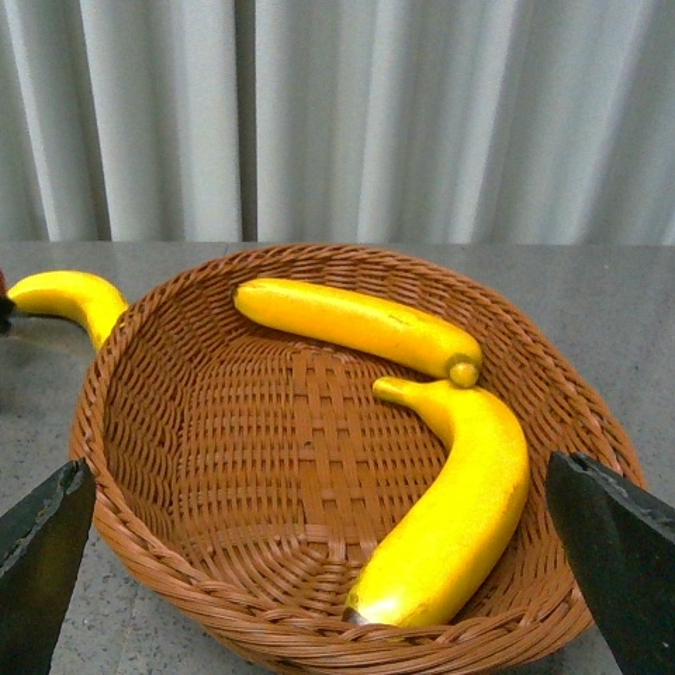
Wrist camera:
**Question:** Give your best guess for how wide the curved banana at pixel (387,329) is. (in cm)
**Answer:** The curved banana at pixel (387,329) is roughly 3.8 centimetres across.

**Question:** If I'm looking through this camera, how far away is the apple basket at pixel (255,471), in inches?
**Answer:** From the viewpoint of this photo, the apple basket at pixel (255,471) is 12.1 inches away.

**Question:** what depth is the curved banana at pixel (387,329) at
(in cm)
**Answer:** The curved banana at pixel (387,329) appears at a camera distance of 37.3 centimetres.

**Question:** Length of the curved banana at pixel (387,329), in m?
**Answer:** The length of the curved banana at pixel (387,329) is about 0.176 metres.

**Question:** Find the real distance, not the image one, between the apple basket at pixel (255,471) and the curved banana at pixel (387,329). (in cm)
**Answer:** From the apple basket at pixel (255,471) to the curved banana at pixel (387,329) it is 13.6 centimetres.

